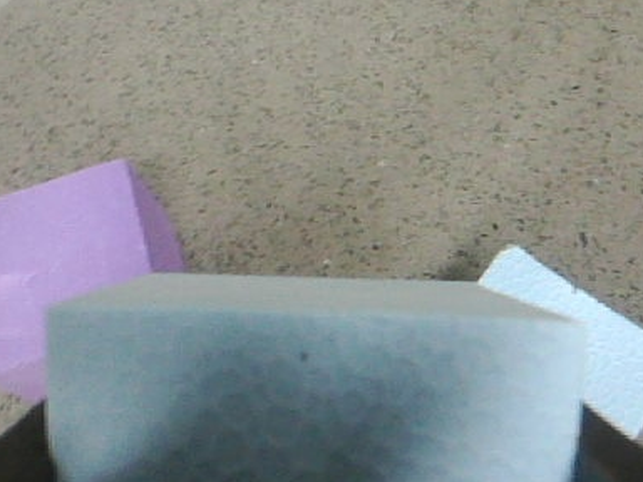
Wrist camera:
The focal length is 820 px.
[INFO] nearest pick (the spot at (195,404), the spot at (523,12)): the spot at (195,404)
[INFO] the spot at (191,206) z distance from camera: 33.2 cm
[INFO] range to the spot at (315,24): 35.9 cm
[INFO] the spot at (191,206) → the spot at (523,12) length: 16.2 cm
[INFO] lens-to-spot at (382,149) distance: 33.3 cm
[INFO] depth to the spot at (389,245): 31.7 cm
